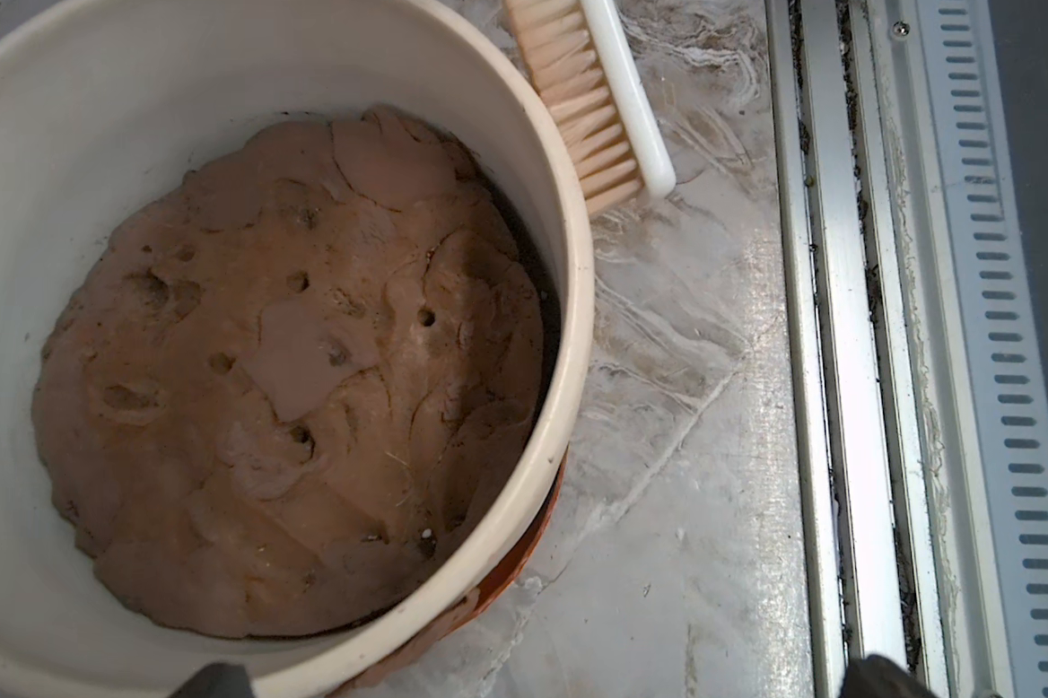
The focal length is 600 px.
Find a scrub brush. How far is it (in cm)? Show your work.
Pixel: (557, 0)
Endpoints: (520, 51), (620, 20)
Apparent size = sqrt((620 - 520)^2 + (51 - 20)^2) = 105 px
Real size ≈ 3.3 cm
Distance from the camera = focal length * real size / apparent size = 600 * 3.3 / 105 = 18.9 cm
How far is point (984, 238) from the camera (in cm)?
34.2
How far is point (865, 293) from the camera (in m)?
0.335
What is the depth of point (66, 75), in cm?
19.0
